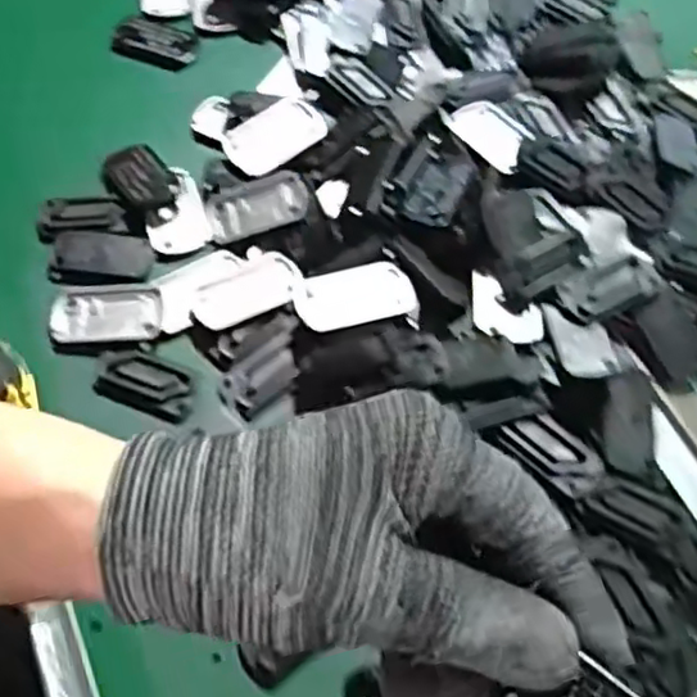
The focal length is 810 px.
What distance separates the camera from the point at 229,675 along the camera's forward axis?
1.046 feet

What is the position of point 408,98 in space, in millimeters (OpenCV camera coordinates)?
(34, -142, 448)

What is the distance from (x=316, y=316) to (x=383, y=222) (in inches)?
2.38

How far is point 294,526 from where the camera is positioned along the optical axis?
0.644 ft

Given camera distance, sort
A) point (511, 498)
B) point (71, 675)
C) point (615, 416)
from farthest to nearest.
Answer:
1. point (615, 416)
2. point (71, 675)
3. point (511, 498)

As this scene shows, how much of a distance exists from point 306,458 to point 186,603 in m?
0.044

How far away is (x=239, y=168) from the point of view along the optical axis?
0.418 metres

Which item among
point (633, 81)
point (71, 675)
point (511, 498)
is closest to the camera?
point (511, 498)

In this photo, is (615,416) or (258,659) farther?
(615,416)

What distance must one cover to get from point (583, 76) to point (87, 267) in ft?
0.937

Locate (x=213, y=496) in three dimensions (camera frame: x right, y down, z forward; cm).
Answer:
(-3.3, 3.6, 19.9)

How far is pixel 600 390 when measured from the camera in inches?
14.40

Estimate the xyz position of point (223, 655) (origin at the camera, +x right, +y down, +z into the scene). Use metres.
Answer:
(-0.048, 0.119, 0.321)

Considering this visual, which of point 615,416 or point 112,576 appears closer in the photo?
point 112,576

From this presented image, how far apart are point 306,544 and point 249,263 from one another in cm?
22.3

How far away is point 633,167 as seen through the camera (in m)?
0.418

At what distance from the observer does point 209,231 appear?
16.09 inches

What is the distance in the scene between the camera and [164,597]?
0.651ft

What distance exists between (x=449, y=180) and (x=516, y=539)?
0.230m

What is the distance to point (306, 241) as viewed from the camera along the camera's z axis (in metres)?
0.398

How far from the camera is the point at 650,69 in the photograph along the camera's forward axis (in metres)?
0.471

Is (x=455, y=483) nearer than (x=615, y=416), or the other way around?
(x=455, y=483)

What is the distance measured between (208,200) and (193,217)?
0.012m
